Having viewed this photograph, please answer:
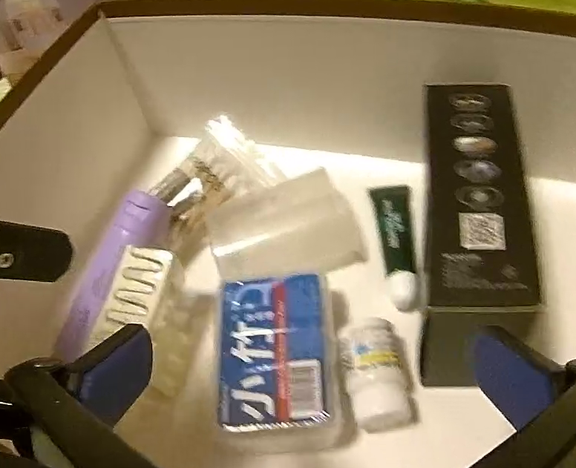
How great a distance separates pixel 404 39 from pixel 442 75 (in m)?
0.03

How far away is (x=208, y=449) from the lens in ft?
0.83

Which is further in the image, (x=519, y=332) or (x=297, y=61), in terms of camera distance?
(x=297, y=61)

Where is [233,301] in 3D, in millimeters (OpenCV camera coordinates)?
(-26, 32, 265)

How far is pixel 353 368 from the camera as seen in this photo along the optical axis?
240mm

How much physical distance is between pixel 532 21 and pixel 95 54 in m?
0.25

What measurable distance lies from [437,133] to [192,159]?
151mm

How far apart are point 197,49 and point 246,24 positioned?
1.64 inches

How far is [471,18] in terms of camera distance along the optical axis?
242mm

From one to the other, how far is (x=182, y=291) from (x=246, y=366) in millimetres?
83

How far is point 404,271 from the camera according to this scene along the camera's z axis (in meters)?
0.28

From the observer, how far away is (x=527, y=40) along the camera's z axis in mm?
238

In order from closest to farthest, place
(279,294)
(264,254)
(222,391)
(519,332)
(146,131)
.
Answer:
1. (519,332)
2. (222,391)
3. (279,294)
4. (264,254)
5. (146,131)

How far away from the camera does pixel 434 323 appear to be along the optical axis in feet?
0.65

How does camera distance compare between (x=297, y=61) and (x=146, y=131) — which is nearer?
(x=297, y=61)

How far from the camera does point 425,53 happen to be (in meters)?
0.27

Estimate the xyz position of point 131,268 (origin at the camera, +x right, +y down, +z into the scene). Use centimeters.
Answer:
(-7.7, 1.7, 26.8)

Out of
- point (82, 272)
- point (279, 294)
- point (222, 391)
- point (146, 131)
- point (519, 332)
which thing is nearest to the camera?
point (519, 332)

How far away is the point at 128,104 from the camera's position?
364 millimetres

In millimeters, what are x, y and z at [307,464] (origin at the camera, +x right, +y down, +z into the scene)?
(8, 107, 240)

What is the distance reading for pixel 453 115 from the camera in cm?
24.6

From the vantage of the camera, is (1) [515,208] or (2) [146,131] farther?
(2) [146,131]

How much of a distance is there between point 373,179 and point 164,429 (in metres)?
0.19
